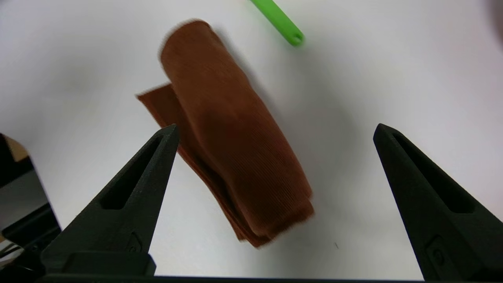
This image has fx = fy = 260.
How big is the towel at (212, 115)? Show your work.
Actual size ≈ 16.1 cm
Edge pixels: (163, 47), (291, 226)
Apparent size = sqrt((291 - 163)^2 + (226 - 47)^2) = 220 px
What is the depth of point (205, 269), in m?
0.210
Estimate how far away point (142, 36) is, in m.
0.257
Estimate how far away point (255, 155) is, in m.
0.170
